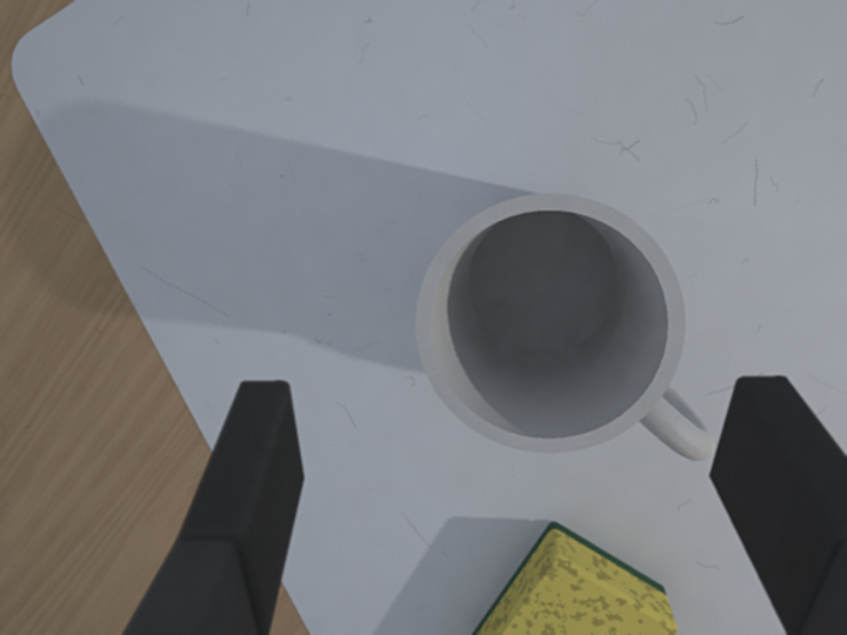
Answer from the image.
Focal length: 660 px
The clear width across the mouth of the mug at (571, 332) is 0.064 m.
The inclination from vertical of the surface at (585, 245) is 90°.
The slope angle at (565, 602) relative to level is 0°.
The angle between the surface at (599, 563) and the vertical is 1°.
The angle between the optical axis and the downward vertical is 14°.
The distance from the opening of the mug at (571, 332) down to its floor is 0.092 m.
